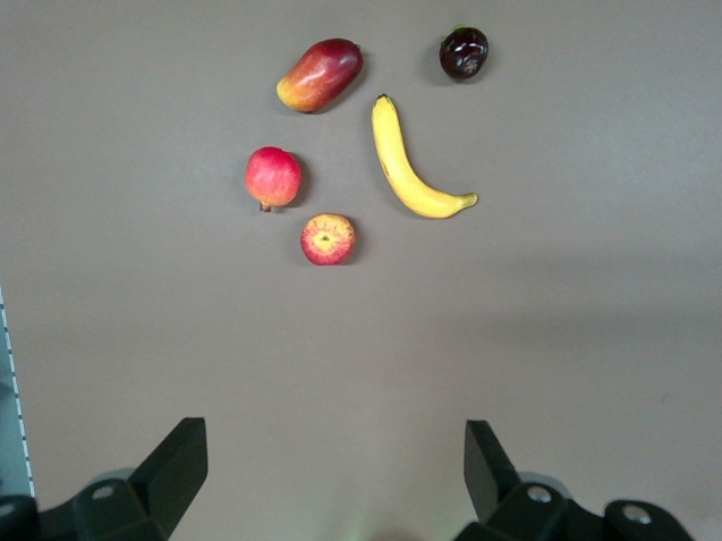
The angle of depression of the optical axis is 79°.
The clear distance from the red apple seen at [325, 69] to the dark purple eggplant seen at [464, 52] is 3.9 inches.
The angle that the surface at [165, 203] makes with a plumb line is 90°.
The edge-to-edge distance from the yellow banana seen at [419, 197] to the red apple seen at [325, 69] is 1.6 inches.
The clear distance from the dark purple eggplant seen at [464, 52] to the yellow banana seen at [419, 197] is 2.9 inches.
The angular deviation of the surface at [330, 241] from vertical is 82°.
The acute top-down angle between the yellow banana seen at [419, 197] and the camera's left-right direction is 46°.
